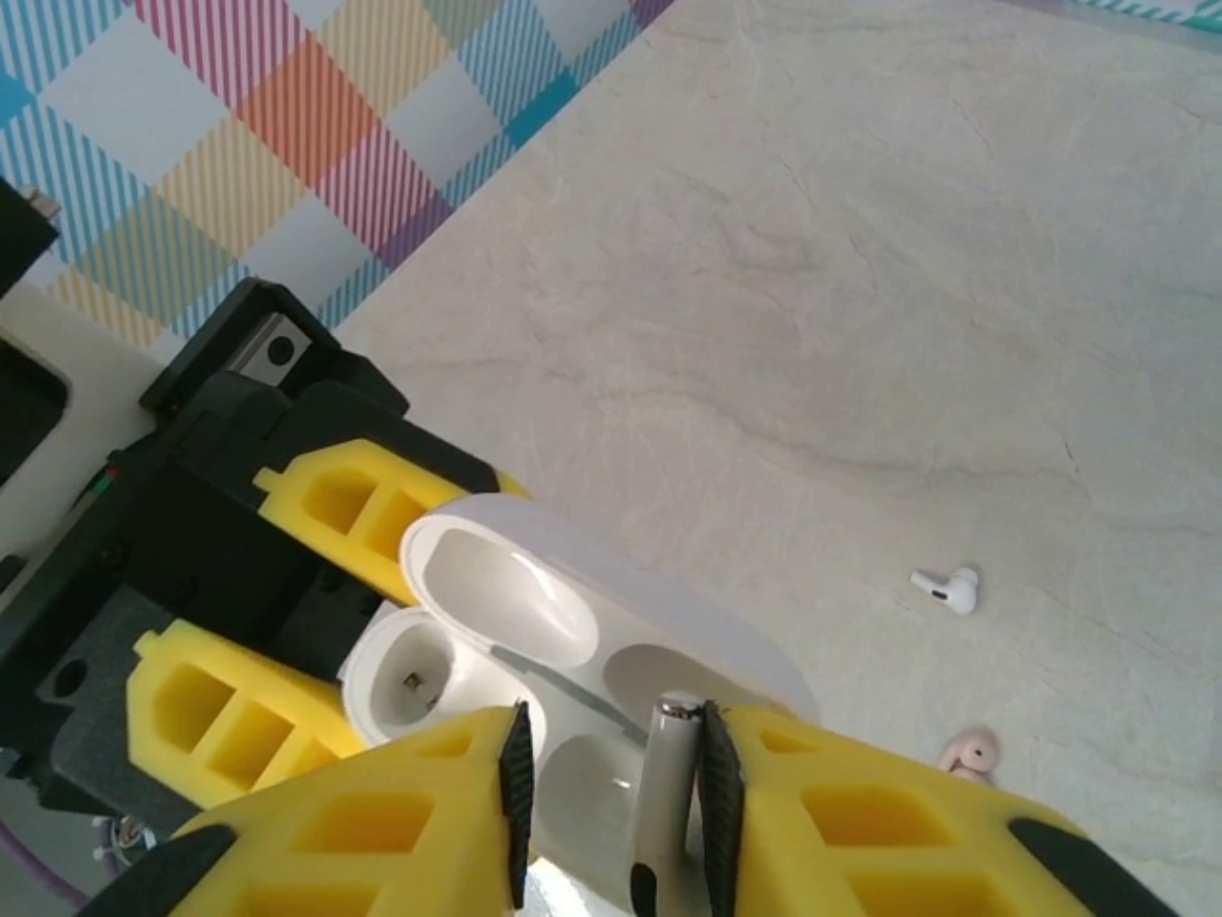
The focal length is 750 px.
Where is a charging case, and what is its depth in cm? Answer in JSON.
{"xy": [541, 616], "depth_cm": 10.0}
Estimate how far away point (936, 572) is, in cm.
38.0
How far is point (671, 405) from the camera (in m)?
0.49
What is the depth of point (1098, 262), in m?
0.41
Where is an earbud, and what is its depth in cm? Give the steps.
Pixel: (957, 593)
Edge pixels: (923, 591), (976, 591)
Apparent size = 976 - 923 = 53 px
Physical size ≈ 2.4 cm
Distance from the camera = focal length * physical size / apparent size = 750 * 2.4 / 53 = 34.0 cm
